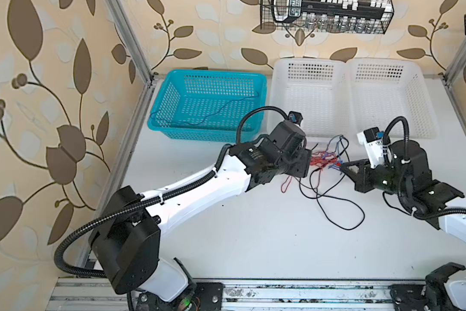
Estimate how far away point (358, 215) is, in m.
0.884
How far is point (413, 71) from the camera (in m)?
1.128
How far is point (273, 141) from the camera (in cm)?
62.8
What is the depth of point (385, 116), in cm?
110.5
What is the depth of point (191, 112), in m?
1.122
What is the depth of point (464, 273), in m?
0.651
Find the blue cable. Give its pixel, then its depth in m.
(228, 104), 1.143 m
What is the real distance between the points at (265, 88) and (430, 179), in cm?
58.0
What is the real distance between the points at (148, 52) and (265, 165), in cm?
82.3
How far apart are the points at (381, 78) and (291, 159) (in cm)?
65.7
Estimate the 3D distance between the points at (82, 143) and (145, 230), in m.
0.604
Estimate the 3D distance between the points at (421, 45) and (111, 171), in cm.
114.7
